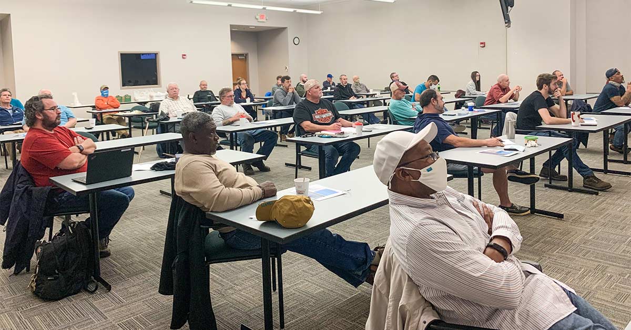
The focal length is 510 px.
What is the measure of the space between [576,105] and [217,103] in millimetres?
7682

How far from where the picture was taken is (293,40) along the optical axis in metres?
17.1

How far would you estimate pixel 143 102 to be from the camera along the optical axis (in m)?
12.9

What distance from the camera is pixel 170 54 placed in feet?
46.0

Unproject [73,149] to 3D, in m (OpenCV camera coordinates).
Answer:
(-1.75, -0.11, 3.73)

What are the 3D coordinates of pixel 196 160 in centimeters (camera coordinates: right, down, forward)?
(-58, -2, 251)

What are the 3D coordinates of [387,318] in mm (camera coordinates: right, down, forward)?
(248, 529, 1775)

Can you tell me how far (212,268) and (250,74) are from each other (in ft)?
49.2

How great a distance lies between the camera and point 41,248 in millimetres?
3195

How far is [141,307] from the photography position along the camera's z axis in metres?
3.00

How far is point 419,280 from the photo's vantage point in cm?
167

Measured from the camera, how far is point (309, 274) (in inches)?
135

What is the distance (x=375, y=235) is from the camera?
413 cm

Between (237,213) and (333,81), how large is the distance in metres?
14.3

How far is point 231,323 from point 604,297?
2100 mm

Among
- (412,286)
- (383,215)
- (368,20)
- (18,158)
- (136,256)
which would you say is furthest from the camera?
(368,20)

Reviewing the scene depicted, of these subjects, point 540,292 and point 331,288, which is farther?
point 331,288

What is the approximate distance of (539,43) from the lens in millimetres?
11758

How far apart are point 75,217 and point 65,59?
8803 millimetres

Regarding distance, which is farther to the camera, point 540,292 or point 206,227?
point 206,227

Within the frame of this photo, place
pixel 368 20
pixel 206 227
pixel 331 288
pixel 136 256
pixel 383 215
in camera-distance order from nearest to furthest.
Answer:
pixel 206 227 < pixel 331 288 < pixel 136 256 < pixel 383 215 < pixel 368 20

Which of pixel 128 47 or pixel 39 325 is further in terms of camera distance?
pixel 128 47

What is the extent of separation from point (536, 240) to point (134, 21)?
12152mm
